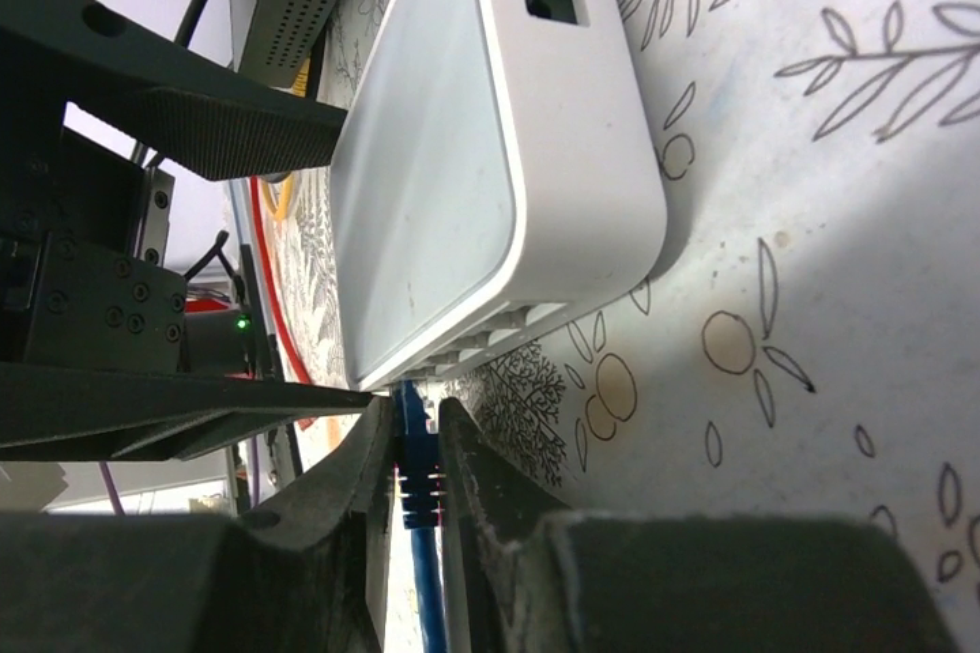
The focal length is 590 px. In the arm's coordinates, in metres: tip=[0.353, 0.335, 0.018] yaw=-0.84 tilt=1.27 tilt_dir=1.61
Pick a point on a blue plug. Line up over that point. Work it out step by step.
Blue plug: pixel (415, 456)
Going straight down, the gripper lands at: (417, 405)
Offset right in the picture ~ 0.014 m
Offset up in the picture ~ -0.007 m
Picture right, in the arm's axes = (cos(yaw), sin(yaw)) = (cos(-0.84), sin(-0.84)) = (0.667, -0.745)
Picture up, in the arm's axes = (-sin(yaw), cos(yaw)) = (0.745, 0.667)
Move = offset right * picture right + offset up * picture up = 0.014 * (0.667, -0.745) + (-0.007) * (0.745, 0.667) = (0.004, -0.015) m
New position = tip + move = (0.353, 0.335) + (0.004, -0.015) = (0.357, 0.320) m
Length of the move = sqrt(0.004**2 + (-0.015)**2) = 0.016 m
Lined up to begin with (within 0.02 m)? 0.016 < 0.02, so yes
